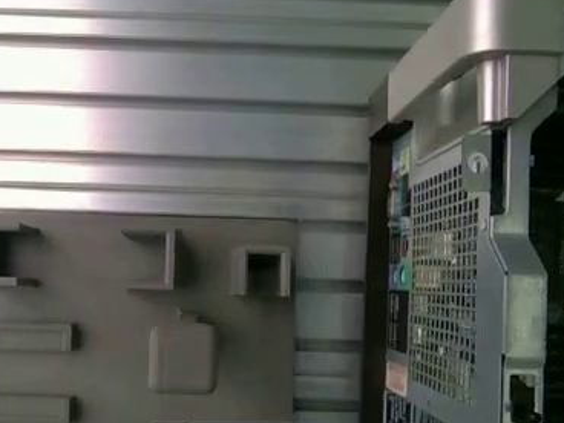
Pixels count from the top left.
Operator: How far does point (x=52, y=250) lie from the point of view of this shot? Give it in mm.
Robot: 384
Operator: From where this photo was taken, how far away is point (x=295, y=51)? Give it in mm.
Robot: 428
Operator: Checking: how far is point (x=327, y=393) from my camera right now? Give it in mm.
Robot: 404
